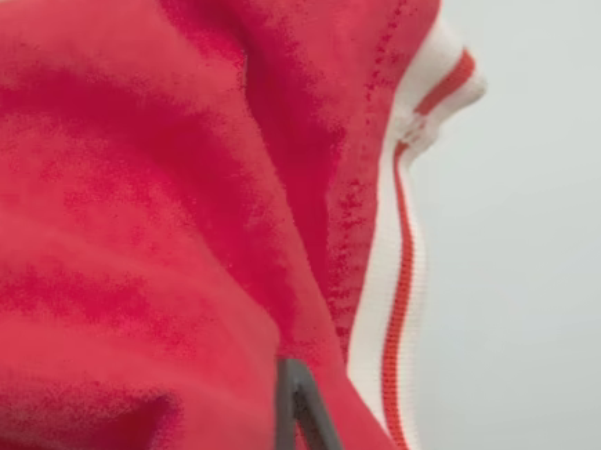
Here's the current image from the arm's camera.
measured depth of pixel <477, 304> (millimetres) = 498
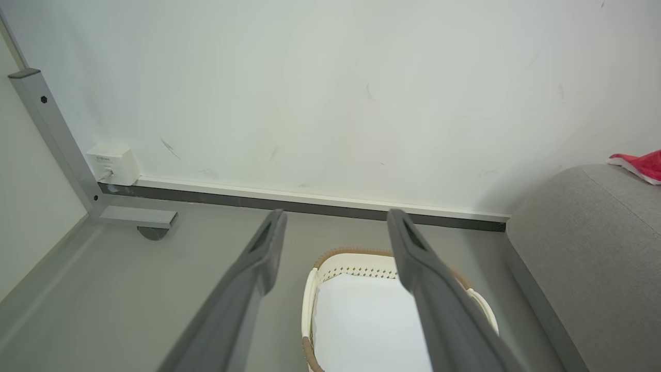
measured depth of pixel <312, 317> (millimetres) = 418
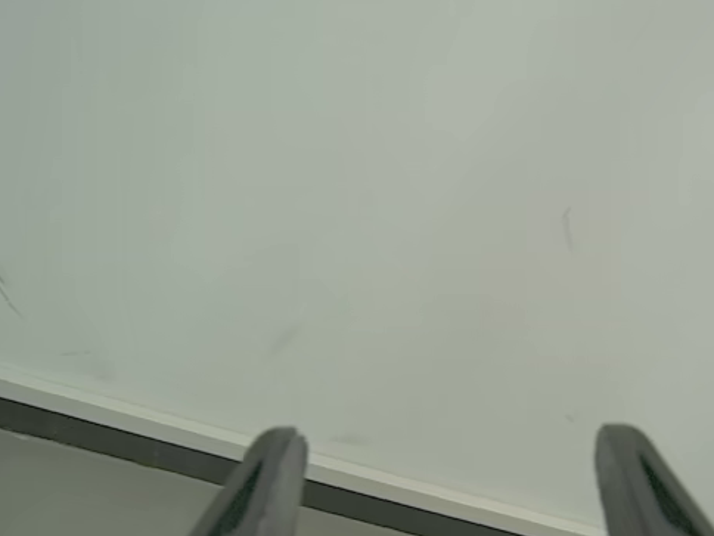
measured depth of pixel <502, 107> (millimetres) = 559
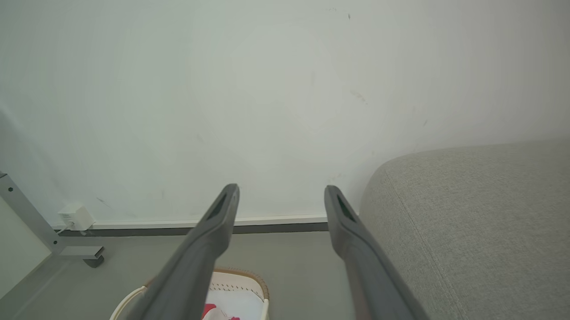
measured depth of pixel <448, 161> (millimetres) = 362
